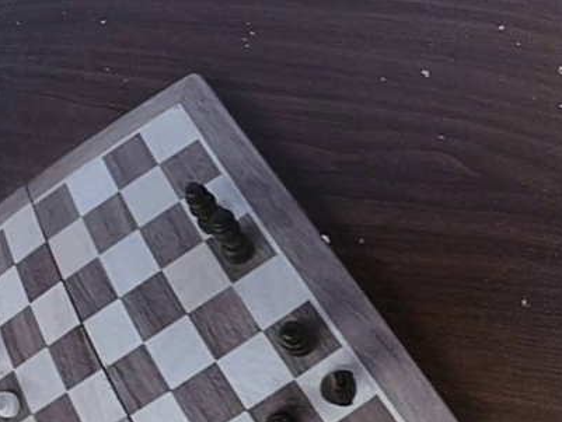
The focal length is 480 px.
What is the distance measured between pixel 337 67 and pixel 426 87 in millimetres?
66

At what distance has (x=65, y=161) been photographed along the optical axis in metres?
0.301

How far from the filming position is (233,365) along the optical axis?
0.239 metres

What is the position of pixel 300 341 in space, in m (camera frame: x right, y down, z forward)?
(0.009, 0.063, 0.224)

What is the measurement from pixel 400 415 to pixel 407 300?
7.0 cm

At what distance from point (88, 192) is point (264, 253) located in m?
0.122

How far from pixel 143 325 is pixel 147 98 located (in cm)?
17.6

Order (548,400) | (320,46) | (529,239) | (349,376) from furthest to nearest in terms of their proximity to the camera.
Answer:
(320,46), (529,239), (548,400), (349,376)

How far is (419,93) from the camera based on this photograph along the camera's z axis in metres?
0.319

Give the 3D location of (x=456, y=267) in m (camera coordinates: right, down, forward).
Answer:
(0.104, 0.033, 0.270)

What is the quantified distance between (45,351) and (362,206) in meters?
0.213

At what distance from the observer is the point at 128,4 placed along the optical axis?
391 millimetres

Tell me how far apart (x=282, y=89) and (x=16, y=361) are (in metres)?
0.255

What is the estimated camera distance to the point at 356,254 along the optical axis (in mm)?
280

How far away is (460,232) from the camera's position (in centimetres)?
27.7

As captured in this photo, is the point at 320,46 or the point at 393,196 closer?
the point at 393,196

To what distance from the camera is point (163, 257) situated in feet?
0.875

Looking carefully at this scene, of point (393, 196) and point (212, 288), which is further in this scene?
point (393, 196)

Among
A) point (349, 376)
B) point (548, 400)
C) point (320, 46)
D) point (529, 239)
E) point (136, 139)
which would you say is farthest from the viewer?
point (320, 46)

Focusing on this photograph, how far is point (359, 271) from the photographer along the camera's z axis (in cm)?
27.6

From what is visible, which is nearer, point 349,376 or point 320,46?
point 349,376

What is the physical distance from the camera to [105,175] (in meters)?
0.292

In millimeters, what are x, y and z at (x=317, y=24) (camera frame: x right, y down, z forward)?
(28, -146, 353)
